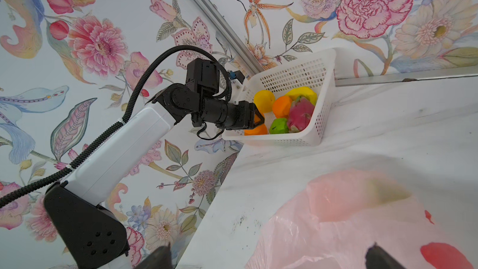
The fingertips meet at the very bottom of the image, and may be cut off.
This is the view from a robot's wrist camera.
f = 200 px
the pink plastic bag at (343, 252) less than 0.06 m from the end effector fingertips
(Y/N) N
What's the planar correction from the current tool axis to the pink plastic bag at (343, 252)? right 0.078 m; down 0.098 m
